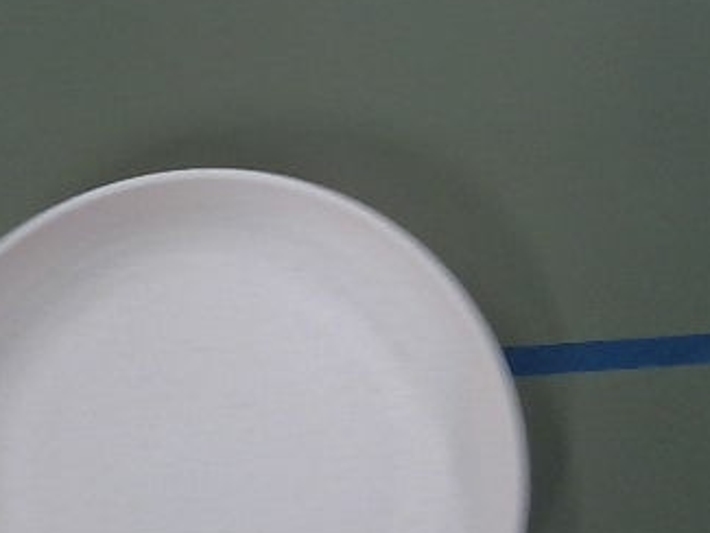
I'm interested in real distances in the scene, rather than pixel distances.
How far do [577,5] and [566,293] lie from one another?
0.094 m

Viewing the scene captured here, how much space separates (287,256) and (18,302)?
8.5 cm

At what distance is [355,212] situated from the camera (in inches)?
12.16

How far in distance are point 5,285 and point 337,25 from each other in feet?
0.437

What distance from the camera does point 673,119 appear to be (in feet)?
1.108

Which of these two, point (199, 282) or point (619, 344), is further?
point (619, 344)

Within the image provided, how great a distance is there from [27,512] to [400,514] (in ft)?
0.385

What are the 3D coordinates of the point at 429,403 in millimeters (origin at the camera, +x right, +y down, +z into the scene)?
(23, 43, 324)

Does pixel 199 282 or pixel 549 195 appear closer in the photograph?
pixel 199 282

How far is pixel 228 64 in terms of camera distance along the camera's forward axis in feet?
1.057

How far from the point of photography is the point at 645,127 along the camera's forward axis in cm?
33.7

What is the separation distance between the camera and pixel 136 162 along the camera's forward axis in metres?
0.321

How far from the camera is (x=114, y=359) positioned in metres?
0.315

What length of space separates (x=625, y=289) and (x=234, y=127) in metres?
0.139

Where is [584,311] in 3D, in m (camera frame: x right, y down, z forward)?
(0.075, 0.015, 0.338)

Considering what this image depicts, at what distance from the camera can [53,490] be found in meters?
0.315

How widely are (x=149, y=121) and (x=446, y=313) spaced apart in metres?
0.112

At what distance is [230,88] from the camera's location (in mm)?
322

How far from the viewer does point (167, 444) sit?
1.047 ft

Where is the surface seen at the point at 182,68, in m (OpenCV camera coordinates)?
(-0.055, -0.063, 0.321)
